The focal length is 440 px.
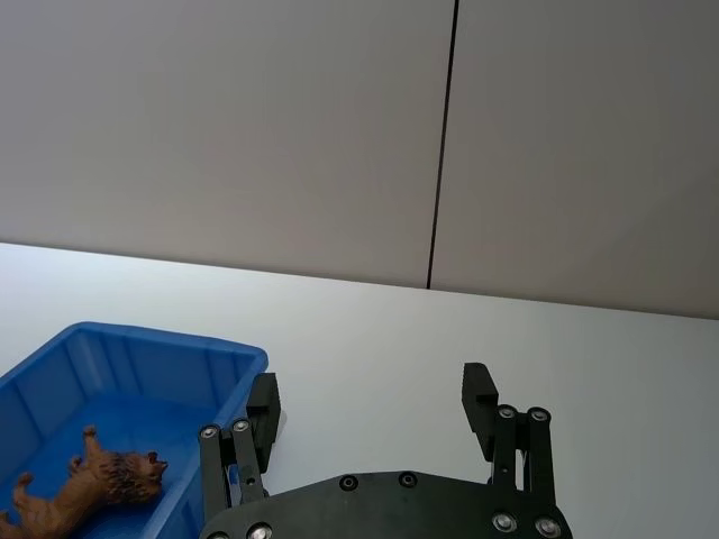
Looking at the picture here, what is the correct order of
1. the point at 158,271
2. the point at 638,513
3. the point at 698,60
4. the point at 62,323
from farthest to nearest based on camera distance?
the point at 158,271 > the point at 62,323 > the point at 698,60 > the point at 638,513

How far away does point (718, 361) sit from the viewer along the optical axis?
1.495ft

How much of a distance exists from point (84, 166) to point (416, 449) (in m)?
0.549

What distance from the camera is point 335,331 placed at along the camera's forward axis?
0.491 meters

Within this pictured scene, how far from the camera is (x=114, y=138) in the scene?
1.837 ft

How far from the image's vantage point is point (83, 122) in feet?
1.822

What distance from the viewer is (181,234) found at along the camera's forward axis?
0.610 meters

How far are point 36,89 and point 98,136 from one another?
87 millimetres

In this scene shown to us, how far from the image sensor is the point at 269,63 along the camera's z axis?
1.592ft

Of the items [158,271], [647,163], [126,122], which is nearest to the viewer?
[647,163]

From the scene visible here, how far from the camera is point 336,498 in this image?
4.39 inches

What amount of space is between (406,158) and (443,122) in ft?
0.184

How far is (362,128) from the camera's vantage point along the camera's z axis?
0.501 m

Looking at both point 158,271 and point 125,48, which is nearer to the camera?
point 125,48

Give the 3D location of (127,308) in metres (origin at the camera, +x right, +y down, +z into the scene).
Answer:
(-0.273, 0.045, 0.523)

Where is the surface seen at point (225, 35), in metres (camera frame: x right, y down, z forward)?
(-0.144, -0.256, 0.479)

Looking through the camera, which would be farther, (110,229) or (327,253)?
(110,229)

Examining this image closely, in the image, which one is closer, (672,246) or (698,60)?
(698,60)

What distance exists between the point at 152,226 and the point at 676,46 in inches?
25.00

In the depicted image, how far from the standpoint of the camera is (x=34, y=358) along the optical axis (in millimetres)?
337

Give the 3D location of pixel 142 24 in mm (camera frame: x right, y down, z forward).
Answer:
(-240, -275, 489)

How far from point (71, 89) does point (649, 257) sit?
0.720 metres

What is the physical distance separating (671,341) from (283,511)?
20.56 inches
